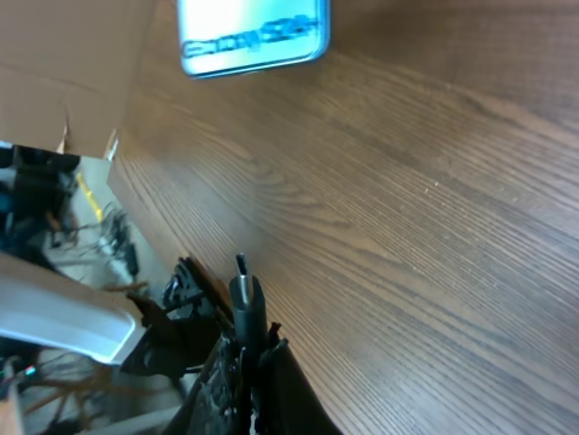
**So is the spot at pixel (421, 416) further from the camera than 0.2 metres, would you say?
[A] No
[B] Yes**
[B] Yes

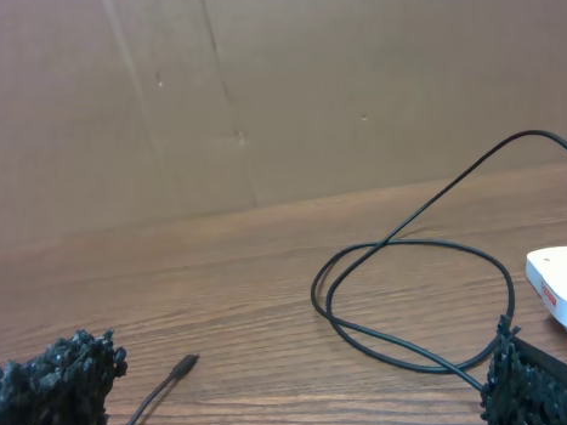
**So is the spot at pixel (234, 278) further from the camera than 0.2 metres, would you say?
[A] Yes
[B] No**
[A] Yes

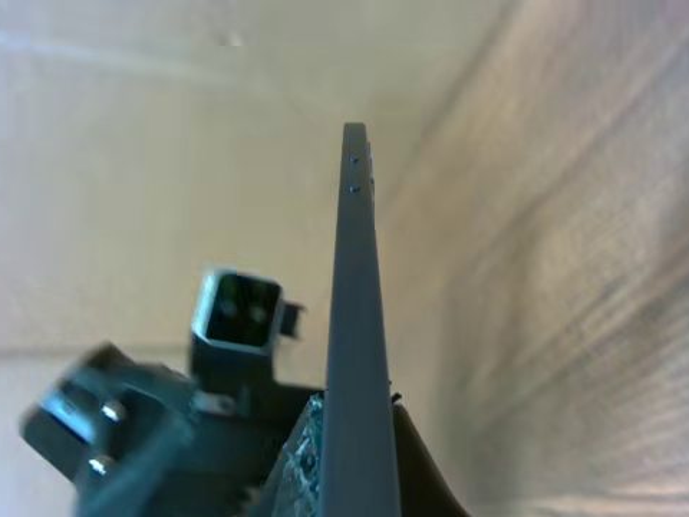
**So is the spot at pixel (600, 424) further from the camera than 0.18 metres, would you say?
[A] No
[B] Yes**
[B] Yes

